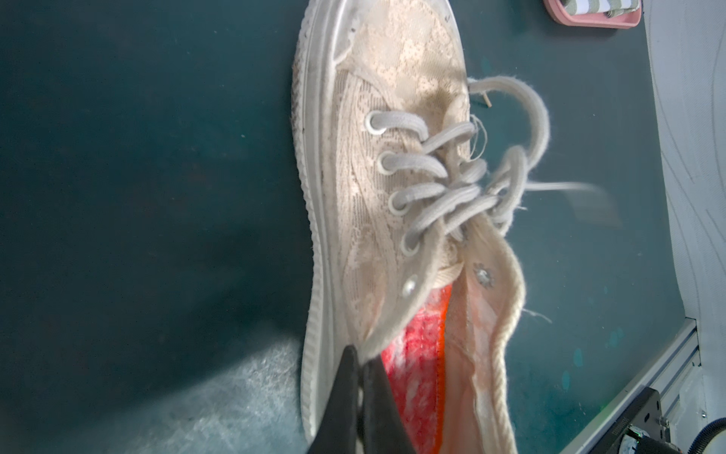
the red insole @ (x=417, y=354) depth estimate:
11 centimetres
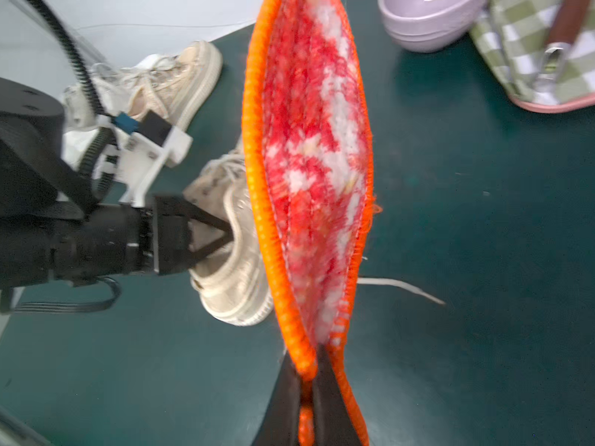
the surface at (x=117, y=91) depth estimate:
44 centimetres
